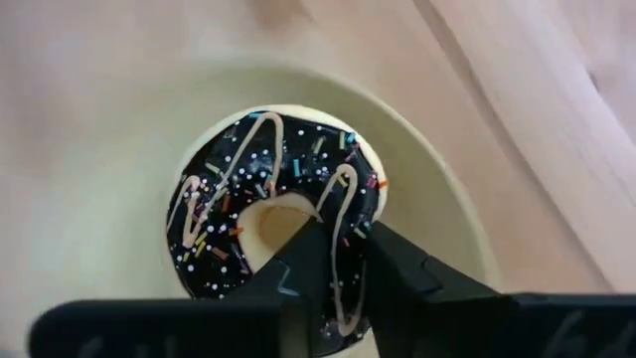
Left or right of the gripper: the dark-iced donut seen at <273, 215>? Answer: Pretty sure it's left.
